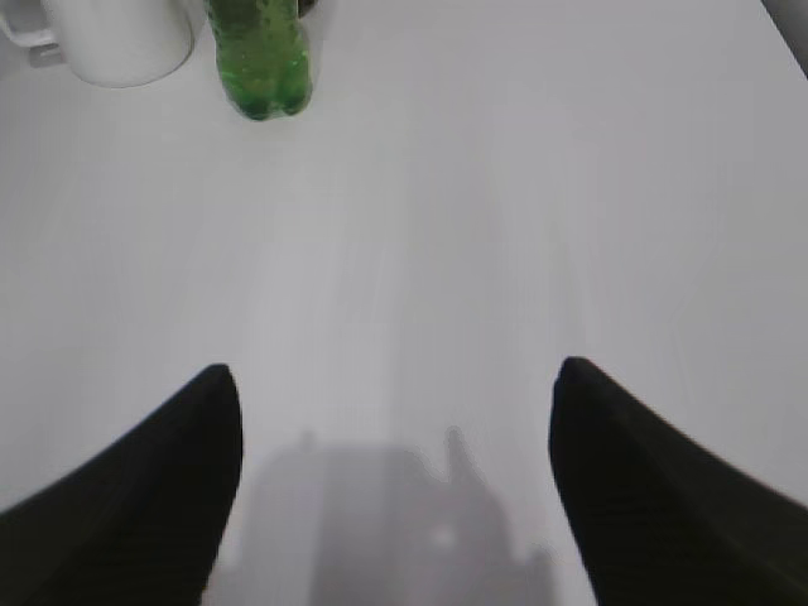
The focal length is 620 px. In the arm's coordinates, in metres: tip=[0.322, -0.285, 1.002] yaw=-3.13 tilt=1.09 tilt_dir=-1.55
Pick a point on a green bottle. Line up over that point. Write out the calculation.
Green bottle: pixel (261, 44)
Going straight down, the gripper lands at: (403, 594)
Gap right in the image ≈ -0.076 m
Gap up in the image ≈ 0.279 m
Image right, in the arm's axes = (cos(yaw), sin(yaw)) = (cos(-3.13), sin(-3.13)) = (-1.000, -0.012)
Image up, in the arm's axes = (-sin(yaw), cos(yaw)) = (0.012, -1.000)
Move = gap right * image right + gap up * image up = -0.076 * (-1.000, -0.012) + 0.279 * (0.012, -1.000) = (0.079, -0.278) m
Target = tip + move = (0.322, -0.285) + (0.079, -0.278) = (0.401, -0.563) m
Distance to move = sqrt(0.079^2 + (-0.278)^2) = 0.289 m
Lined up to begin with (within 0.02 m)? 0.289 >= 0.02, so no
